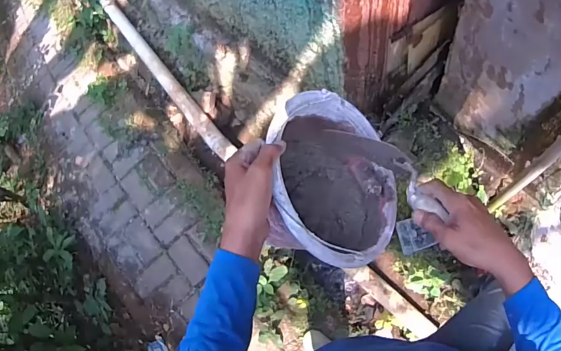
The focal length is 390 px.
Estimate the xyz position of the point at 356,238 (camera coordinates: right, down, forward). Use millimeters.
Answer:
(114, 96, 575)

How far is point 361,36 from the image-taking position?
0.839 metres

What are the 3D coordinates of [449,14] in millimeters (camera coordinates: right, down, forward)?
(470, -455, 956)

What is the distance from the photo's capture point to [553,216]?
3.562 ft

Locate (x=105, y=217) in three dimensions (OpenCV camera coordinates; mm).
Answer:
(-794, 187, 1636)

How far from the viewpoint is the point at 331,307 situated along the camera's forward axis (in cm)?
139.4

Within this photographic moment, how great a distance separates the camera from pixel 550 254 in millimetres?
1067

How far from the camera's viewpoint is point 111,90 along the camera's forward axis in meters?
1.892

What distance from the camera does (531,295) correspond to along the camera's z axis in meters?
0.353

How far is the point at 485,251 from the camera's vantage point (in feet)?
1.232

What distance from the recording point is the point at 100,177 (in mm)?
1734

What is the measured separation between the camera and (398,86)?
111.5 centimetres

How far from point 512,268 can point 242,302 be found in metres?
0.300

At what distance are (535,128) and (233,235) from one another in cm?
88.1
